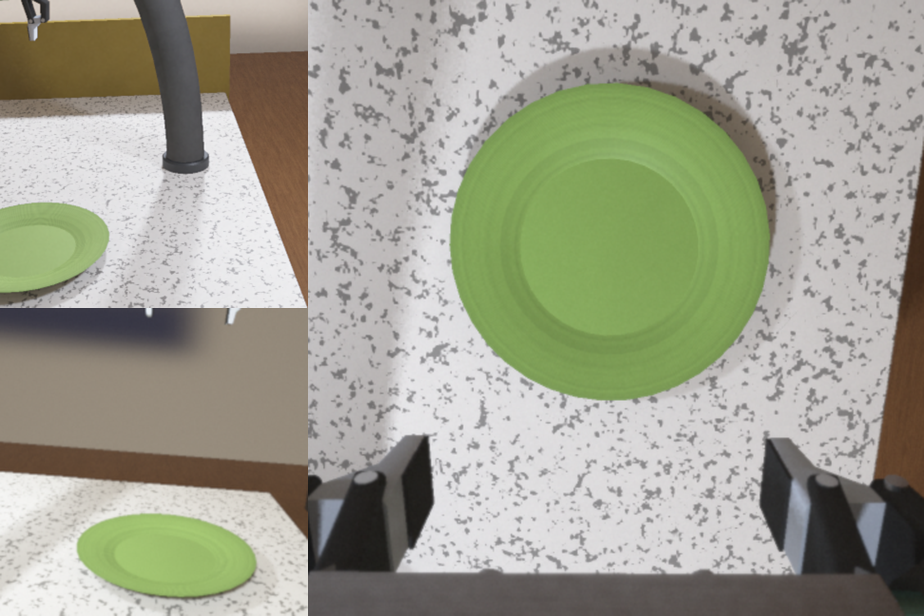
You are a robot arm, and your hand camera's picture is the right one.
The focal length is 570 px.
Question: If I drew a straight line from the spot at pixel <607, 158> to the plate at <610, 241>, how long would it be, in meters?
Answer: 0.062 m.

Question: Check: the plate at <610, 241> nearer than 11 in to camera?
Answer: No.

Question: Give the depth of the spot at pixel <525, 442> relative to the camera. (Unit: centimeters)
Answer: 48.9 cm.

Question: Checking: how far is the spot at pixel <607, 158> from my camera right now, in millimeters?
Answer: 421 mm.

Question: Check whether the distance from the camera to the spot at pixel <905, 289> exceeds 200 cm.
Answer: No.

